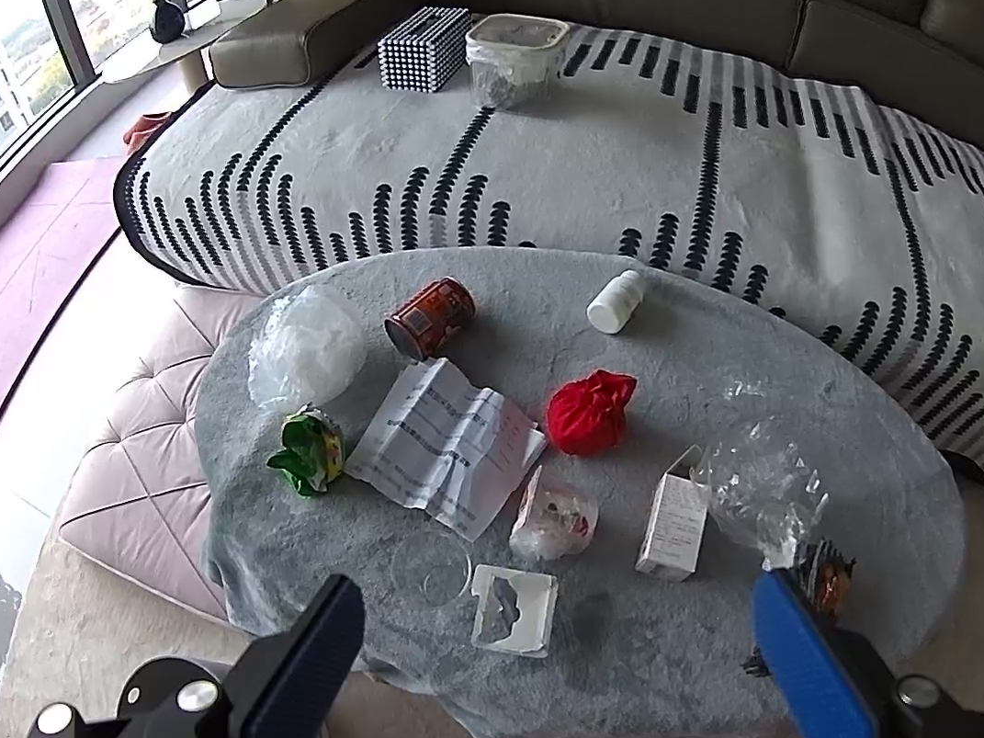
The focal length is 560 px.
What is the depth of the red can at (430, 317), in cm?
62.9
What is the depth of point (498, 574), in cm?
49.7
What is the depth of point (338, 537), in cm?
52.4
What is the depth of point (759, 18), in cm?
100.9
